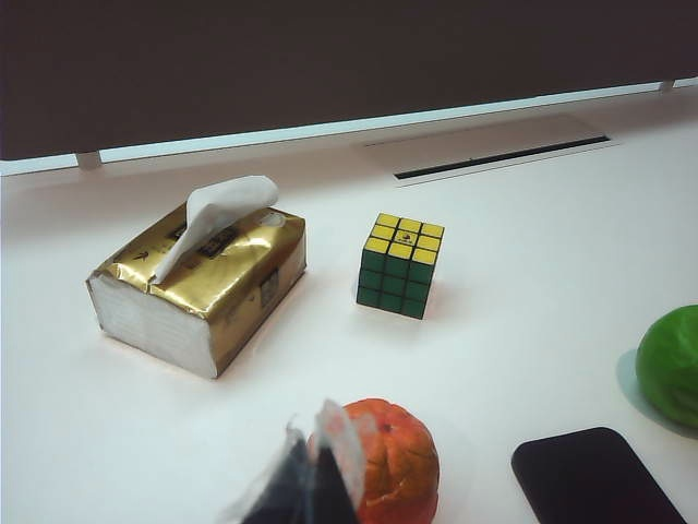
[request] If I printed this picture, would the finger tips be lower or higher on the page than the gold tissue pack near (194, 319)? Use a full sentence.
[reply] The finger tips are lower in the picture.
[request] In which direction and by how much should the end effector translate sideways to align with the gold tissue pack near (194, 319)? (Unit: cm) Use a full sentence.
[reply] To line the gripper up with the gold tissue pack near (194, 319), it needs to move 9.6cm to the left.
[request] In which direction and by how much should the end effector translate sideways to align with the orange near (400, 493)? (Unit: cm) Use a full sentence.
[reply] To line the gripper up with the orange near (400, 493), it needs to move 2.8cm to the right.
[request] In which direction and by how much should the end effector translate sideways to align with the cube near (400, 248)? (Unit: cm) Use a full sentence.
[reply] To line the gripper up with the cube near (400, 248), it needs to move 4.0cm to the right.
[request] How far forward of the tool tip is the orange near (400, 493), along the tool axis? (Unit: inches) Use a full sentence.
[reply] Looking down the gripper's axis, the fingertips are behind the orange near (400, 493) by 3.3in.
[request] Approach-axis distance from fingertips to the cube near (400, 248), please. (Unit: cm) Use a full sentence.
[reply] Along the tool axis, the cube near (400, 248) sits beyond the tool tip by 27.8cm.
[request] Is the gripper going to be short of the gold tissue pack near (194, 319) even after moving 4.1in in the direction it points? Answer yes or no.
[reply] yes
